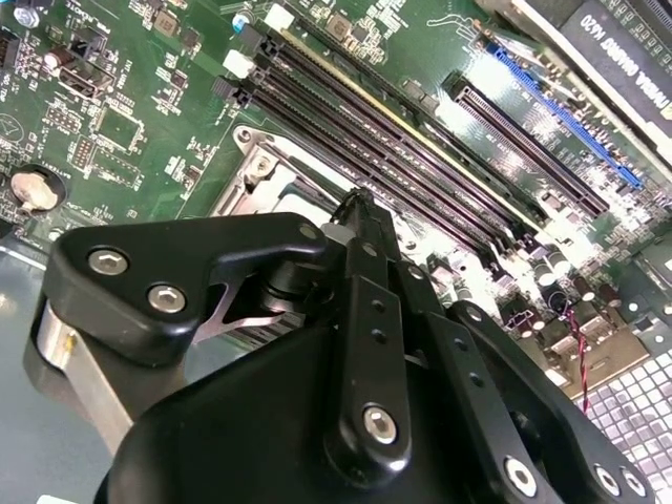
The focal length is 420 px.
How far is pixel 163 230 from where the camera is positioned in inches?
3.49

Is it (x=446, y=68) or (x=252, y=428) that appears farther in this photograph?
(x=446, y=68)

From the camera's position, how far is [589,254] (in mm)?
211

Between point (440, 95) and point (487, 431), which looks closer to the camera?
point (487, 431)

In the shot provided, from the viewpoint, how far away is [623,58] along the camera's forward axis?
9.3 centimetres

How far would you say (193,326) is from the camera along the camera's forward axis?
0.073 m

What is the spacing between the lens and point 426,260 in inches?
8.50

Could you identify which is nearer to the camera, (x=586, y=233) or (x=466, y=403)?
(x=466, y=403)

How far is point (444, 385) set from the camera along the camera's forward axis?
83 mm

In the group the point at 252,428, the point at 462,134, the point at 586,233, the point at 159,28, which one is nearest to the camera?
the point at 252,428

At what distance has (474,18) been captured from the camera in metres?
0.151

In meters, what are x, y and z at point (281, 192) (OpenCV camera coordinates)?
(-0.024, -0.025, 0.188)

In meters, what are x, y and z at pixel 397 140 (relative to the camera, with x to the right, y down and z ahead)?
(0.026, -0.046, 0.174)

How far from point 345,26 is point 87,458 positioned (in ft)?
0.661

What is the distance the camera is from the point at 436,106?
17.0 cm

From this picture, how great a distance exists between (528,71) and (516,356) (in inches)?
3.90

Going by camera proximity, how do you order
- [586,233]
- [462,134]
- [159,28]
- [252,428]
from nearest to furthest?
[252,428] → [159,28] → [462,134] → [586,233]

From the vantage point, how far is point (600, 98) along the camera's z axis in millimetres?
101

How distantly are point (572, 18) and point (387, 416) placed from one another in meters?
0.091

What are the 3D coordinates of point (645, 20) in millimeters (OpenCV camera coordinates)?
(113, -83, 150)

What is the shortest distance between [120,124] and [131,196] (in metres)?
0.036

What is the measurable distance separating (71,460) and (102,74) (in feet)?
0.517
